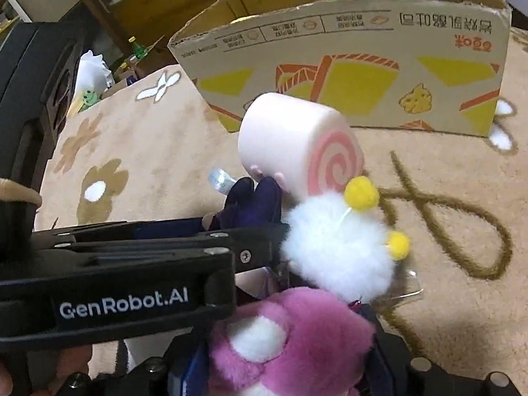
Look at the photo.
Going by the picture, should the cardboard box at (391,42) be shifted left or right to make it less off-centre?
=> Left
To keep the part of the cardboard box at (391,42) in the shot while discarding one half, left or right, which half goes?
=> Left
